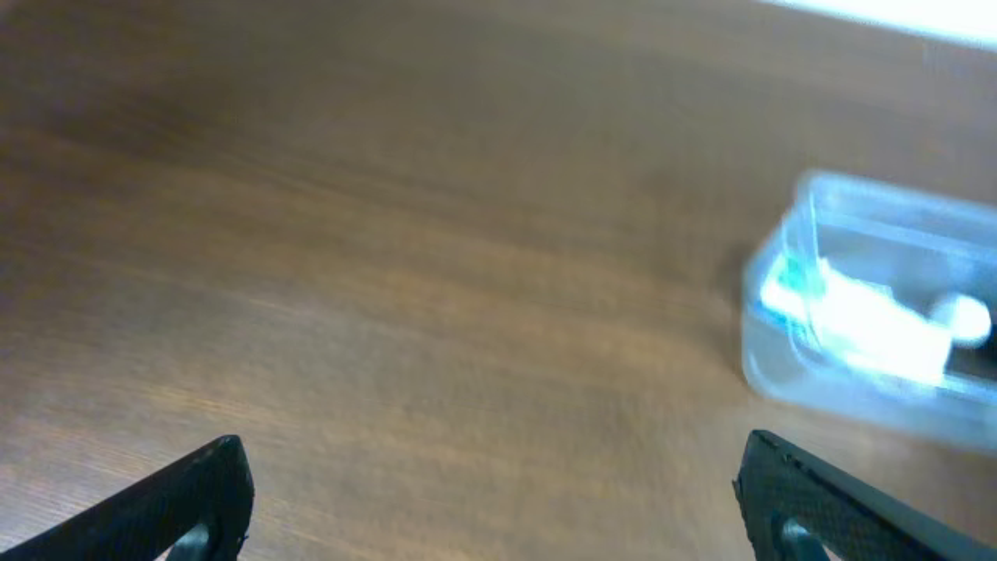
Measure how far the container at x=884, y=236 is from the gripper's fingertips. Estimated at 38.2 cm.
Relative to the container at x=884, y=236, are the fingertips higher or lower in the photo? The fingertips are lower in the photo.
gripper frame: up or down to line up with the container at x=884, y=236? Go down.
